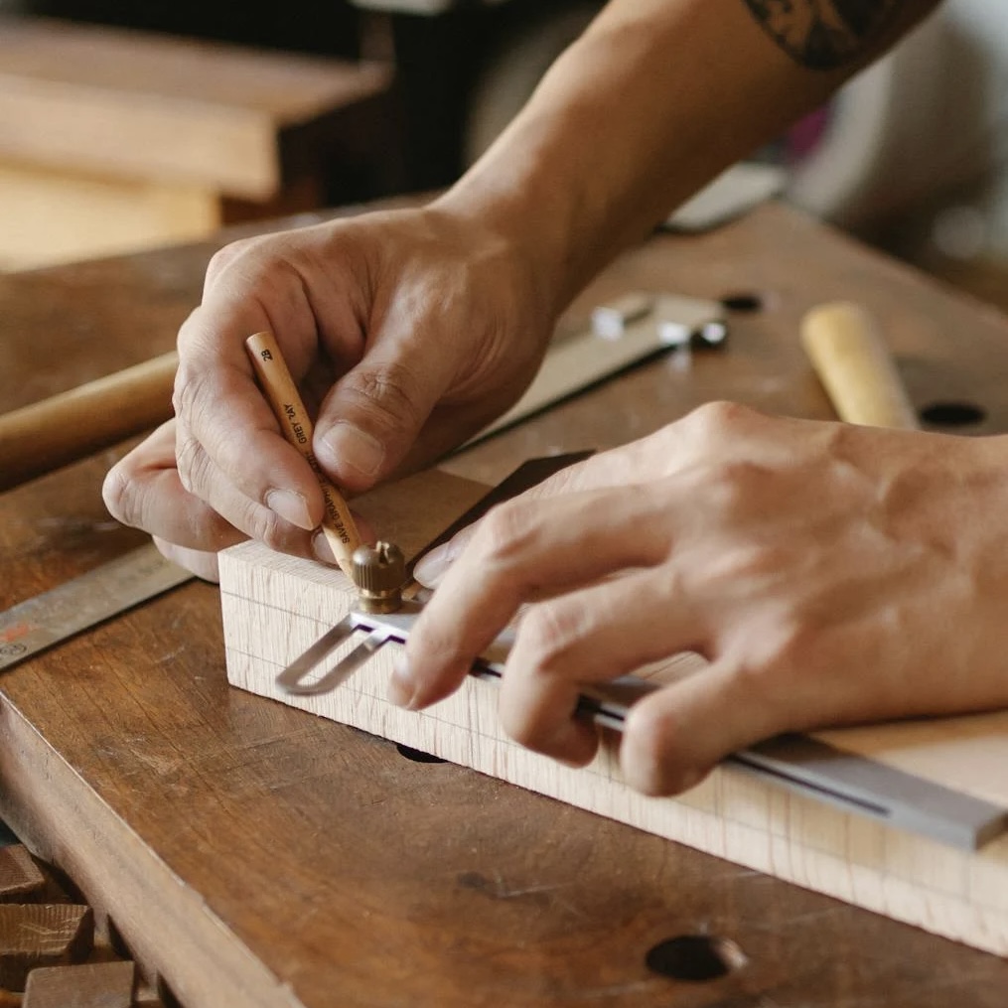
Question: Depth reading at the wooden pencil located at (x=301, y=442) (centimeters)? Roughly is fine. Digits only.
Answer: 62

